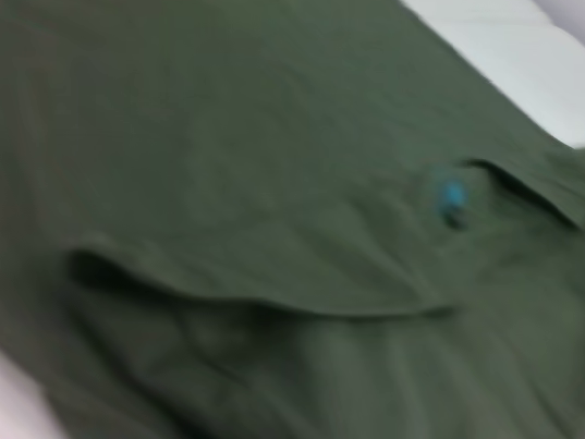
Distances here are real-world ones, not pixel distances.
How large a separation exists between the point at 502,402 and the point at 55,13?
33.0 centimetres

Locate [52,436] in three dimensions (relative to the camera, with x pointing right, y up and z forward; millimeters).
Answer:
(-82, -74, 232)

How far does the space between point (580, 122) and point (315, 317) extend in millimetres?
466

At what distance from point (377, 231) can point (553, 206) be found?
183 mm

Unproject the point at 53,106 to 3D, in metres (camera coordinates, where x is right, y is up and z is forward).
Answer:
(-0.120, 0.057, 0.339)

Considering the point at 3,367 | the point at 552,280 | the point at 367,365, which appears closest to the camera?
the point at 3,367

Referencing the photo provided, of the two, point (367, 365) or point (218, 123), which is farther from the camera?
point (218, 123)

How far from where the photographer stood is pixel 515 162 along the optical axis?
0.53m

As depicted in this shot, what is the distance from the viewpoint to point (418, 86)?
1.770ft

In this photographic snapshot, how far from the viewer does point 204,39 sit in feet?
1.47

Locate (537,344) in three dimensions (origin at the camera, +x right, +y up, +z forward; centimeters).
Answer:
(14.1, -7.2, 38.3)

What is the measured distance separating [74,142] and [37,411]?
0.463 feet

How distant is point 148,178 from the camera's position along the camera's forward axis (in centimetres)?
33.4

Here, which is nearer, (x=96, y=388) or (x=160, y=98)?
(x=96, y=388)

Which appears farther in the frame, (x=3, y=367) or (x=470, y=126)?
(x=470, y=126)

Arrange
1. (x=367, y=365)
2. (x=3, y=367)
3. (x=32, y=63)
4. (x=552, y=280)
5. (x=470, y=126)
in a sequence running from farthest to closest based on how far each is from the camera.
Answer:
(x=470, y=126) → (x=552, y=280) → (x=32, y=63) → (x=367, y=365) → (x=3, y=367)

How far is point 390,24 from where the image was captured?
23.78 inches

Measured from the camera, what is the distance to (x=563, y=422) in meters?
0.35

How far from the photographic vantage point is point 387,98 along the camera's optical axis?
0.50 meters

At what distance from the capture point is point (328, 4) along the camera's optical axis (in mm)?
574

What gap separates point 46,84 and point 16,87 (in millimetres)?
16

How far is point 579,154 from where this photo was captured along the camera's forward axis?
22.68 inches

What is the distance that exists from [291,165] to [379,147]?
0.08 metres
